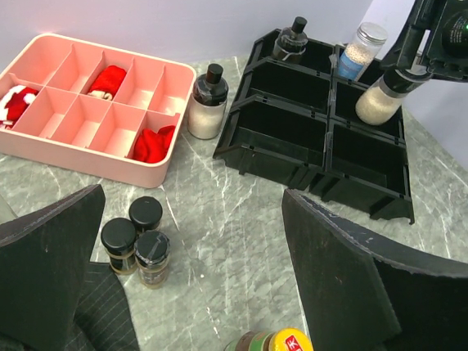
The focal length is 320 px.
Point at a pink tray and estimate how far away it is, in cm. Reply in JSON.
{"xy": [74, 130], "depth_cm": 54.9}
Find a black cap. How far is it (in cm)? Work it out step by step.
Position in the image: (118, 234)
Edges: (118, 218), (118, 254)
Apparent span = 254 - 218 = 36 px
Actual span ≈ 4.2 cm
Distance from the camera = focal length × actual span / apparent span = 320 × 4.2 / 36 = 37.3 cm
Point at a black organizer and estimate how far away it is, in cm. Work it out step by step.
Position in the image: (294, 132)
Edges: (237, 92), (406, 149)
Apparent span = √((406 - 237)² + (149 - 92)²) = 178 px
Actual span ≈ 31.9 cm
Distance from the camera = focal length × actual span / apparent span = 320 × 31.9 / 178 = 57.3 cm
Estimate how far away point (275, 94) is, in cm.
69.7
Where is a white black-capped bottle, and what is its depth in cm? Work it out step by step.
Position in the image: (292, 40)
Edges: (286, 60), (298, 16)
Apparent span = √((298 - 286)² + (60 - 16)²) = 46 px
Actual span ≈ 8.6 cm
Distance from the camera = focal length × actual span / apparent span = 320 × 8.6 / 46 = 59.8 cm
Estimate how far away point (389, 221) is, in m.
0.551
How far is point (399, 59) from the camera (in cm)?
42.2
